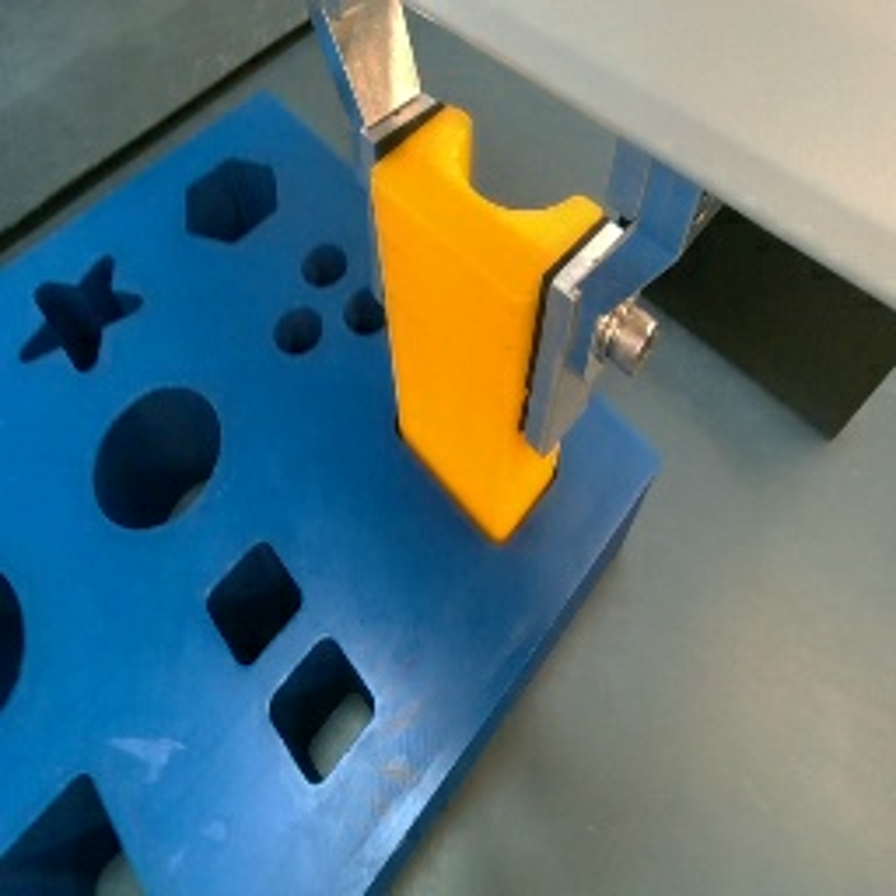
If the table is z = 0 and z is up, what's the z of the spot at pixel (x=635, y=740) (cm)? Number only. 0.0
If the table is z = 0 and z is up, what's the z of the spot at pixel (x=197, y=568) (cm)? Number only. 4.8
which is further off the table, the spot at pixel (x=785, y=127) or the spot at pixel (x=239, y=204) spot at pixel (x=785, y=127)
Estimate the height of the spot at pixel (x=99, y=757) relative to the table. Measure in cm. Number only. 4.8
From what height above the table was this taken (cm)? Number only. 21.0
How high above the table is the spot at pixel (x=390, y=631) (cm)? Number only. 4.8
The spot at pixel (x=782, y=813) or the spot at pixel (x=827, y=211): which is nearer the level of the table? spot at pixel (x=782, y=813)
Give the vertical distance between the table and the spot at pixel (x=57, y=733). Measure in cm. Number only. 4.9
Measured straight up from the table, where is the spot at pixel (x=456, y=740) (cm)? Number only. 4.8
